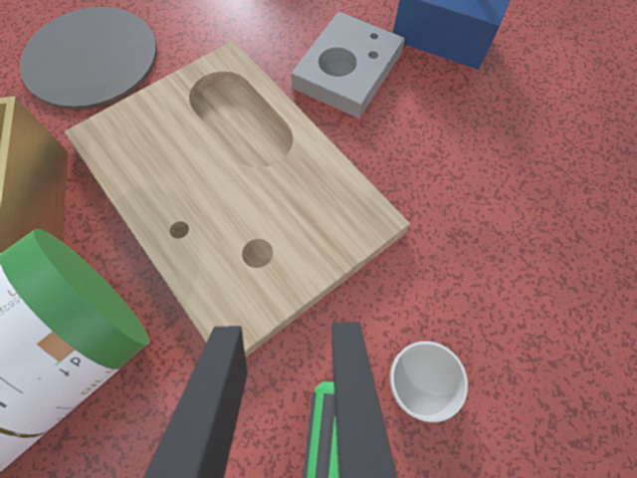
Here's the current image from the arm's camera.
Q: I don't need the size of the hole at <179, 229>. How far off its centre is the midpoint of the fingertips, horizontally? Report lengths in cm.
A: 10.0 cm
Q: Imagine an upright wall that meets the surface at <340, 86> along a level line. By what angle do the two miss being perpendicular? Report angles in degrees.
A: 0 degrees
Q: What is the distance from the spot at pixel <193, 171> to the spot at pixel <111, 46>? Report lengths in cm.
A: 12.8 cm
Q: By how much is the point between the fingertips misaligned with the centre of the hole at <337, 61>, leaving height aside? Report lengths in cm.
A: 19.6 cm
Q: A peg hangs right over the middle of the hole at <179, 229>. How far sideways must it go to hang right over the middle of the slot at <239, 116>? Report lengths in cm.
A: 8.0 cm
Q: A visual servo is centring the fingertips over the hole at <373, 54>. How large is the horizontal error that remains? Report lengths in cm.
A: 20.6 cm
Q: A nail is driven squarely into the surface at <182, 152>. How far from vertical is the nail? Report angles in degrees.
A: 0 degrees
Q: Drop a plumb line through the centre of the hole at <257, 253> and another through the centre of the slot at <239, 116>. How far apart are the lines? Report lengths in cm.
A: 9.0 cm
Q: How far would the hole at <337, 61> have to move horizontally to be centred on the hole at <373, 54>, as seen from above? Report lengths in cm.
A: 2.4 cm
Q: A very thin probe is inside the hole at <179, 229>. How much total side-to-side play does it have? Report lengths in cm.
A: 1.0 cm
